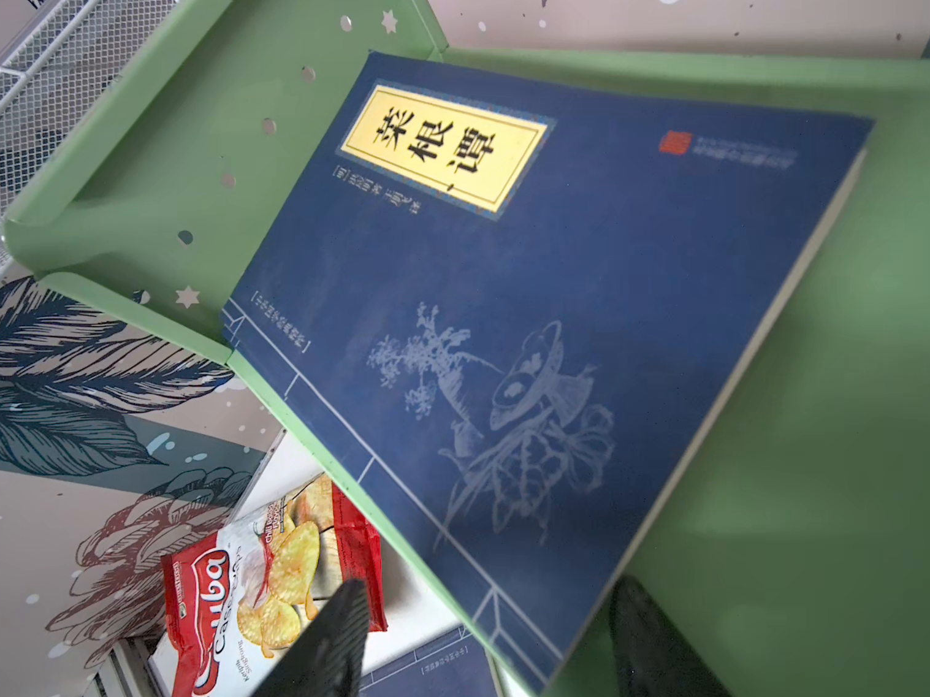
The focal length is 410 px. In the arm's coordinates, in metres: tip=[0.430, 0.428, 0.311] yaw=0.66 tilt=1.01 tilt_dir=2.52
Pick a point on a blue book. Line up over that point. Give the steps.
Blue book: at (525, 331)
Going straight down, the gripper lands at: (490, 598)
Error right in the picture ≈ 0.014 m
Error up in the picture ≈ 0.059 m
Picture right, in the arm's axes = (cos(yaw), sin(yaw)) = (cos(0.66), sin(0.66)) = (0.790, 0.613)
Picture up, in the arm's axes = (-sin(yaw), cos(yaw)) = (-0.613, 0.790)
Move = error right · picture right + error up · picture up = 0.014 · (0.790, 0.613) + 0.059 · (-0.613, 0.790) = (-0.025, 0.055) m
Goal = tip + move = (0.430, 0.428) + (-0.025, 0.055) = (0.405, 0.483) m
Distance to move = √((-0.025)² + 0.055²) = 0.060 m
Lined up before the move (within 0.02 m)? 0.060 ≥ 0.02, so no
